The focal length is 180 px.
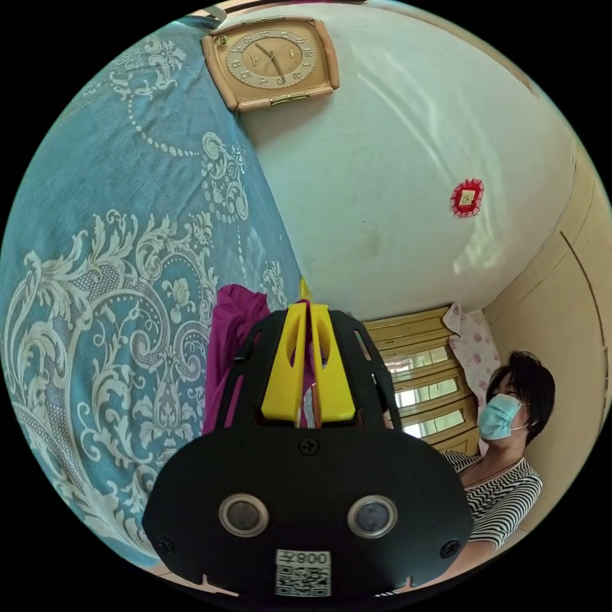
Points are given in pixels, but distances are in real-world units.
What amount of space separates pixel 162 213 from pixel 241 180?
40.0 cm

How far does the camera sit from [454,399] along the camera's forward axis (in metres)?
1.67

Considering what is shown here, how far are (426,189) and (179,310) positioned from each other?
4.251 feet

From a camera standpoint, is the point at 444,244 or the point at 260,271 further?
the point at 444,244

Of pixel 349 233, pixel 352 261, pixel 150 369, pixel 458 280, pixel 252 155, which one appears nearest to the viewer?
pixel 150 369

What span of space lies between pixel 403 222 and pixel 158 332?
52.91 inches

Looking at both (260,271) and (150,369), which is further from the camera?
(260,271)

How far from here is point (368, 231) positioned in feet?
3.60

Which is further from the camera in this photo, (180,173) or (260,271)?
(260,271)

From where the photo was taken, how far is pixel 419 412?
173.4 centimetres

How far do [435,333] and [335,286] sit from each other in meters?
1.63

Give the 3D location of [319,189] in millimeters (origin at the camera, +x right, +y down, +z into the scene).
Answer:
(66, -640, 824)

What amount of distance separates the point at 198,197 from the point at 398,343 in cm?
241.7

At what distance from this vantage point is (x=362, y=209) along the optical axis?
3.102ft

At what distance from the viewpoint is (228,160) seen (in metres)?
0.39

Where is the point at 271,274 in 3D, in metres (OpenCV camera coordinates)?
(-0.143, -0.143, 0.695)

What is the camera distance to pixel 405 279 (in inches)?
63.33

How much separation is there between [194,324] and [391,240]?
1.32 m

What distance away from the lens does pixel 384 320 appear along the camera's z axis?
7.599 ft

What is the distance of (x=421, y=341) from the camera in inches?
81.42

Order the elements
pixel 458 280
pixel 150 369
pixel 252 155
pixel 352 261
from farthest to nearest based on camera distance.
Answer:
pixel 458 280
pixel 352 261
pixel 252 155
pixel 150 369

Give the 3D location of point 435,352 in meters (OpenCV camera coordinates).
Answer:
(1.700, 0.564, 1.988)

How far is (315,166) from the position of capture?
0.71 metres
